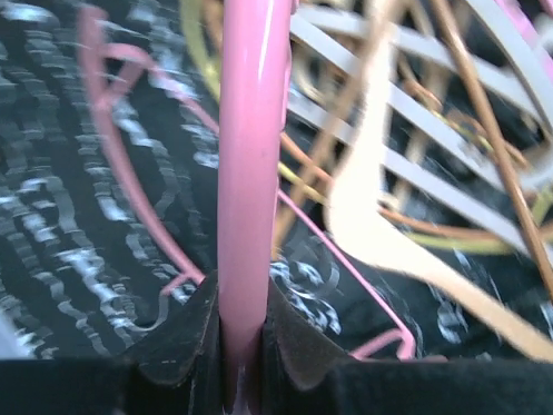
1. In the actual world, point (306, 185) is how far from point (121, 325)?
~0.225 metres
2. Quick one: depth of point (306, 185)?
~0.368 metres
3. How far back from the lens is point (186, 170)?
~0.402 metres
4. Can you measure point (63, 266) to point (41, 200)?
~0.065 metres
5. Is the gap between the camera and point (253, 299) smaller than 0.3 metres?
yep
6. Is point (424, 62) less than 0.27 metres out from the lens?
nope
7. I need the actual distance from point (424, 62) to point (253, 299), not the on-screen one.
~0.341 metres
